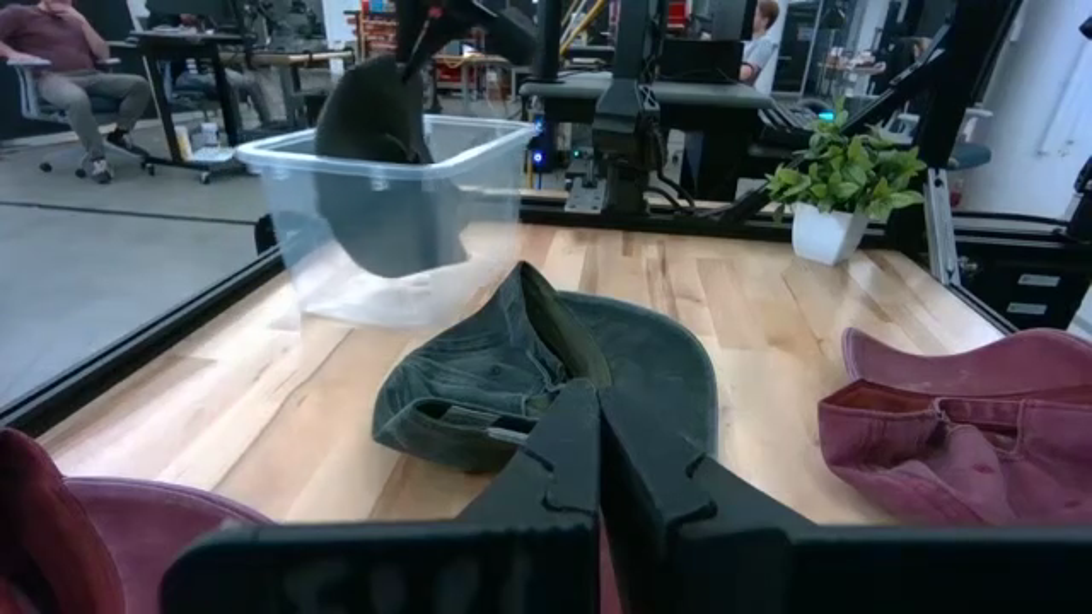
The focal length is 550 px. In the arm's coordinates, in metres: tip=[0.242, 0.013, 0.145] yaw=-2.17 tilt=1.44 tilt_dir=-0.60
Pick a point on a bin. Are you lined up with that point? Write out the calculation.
Bin: at (447, 193)
Where the gripper would land if lowered straight down: below the picture
Error right in the picture ≈ -0.090 m
Error up in the picture ≈ 0.334 m
Picture right, in the arm's axes = (cos(yaw), sin(yaw)) = (cos(-2.17), sin(-2.17)) = (-0.564, -0.826)
Picture up, in the arm's axes = (-sin(yaw), cos(yaw)) = (0.826, -0.564)
Move = error right × picture right + error up × picture up = -0.090 × (-0.564, -0.826) + 0.334 × (0.826, -0.564) = (0.327, -0.114) m
New position = tip + move = (0.242, 0.013) + (0.327, -0.114) = (0.569, -0.101) m
Length of the move = √(0.327² + (-0.114)²) = 0.346 m
Lined up (within 0.02 m)? 0.346 ≥ 0.02, so no
